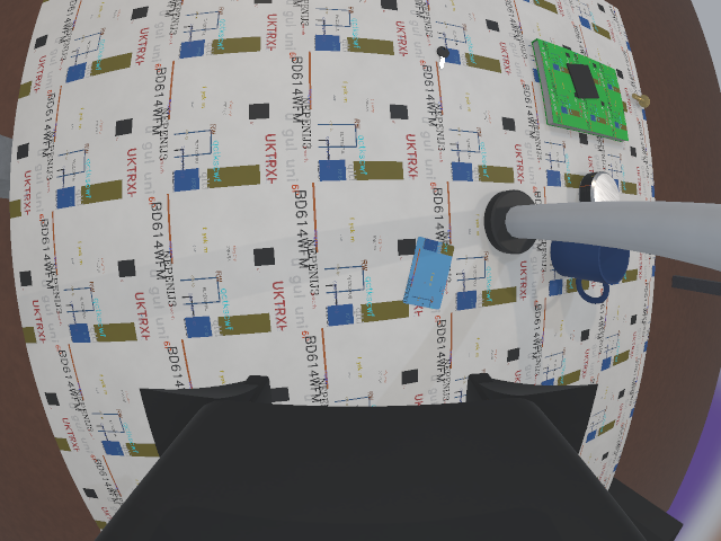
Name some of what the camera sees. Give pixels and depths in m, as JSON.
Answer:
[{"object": "bolt", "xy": [642, 99], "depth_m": 0.502}, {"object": "book", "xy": [566, 99], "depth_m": 0.451}, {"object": "tile", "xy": [582, 81], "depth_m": 0.454}, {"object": "mug", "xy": [588, 265], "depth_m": 0.411}, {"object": "can", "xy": [598, 187], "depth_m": 0.460}, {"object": "card", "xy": [428, 273], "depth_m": 0.438}]

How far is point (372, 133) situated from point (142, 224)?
298mm

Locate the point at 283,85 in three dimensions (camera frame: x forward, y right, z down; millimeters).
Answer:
(371, -93, -223)

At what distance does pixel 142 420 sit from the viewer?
1.214 feet

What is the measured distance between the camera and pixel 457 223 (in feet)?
1.45

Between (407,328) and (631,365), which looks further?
(631,365)

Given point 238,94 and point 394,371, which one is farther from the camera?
point 394,371

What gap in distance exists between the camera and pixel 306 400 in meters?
0.42

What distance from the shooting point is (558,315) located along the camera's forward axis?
50.4cm

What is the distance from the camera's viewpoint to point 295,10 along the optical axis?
0.36 metres

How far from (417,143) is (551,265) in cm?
28.2

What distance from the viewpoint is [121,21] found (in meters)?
0.30

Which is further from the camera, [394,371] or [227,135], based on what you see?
[394,371]

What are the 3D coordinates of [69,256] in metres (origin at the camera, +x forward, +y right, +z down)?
(0.329, -0.364, -0.018)

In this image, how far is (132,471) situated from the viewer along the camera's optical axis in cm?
37.0

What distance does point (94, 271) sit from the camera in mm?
340

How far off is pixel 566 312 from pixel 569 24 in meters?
0.55

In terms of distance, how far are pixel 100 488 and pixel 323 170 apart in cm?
58.2
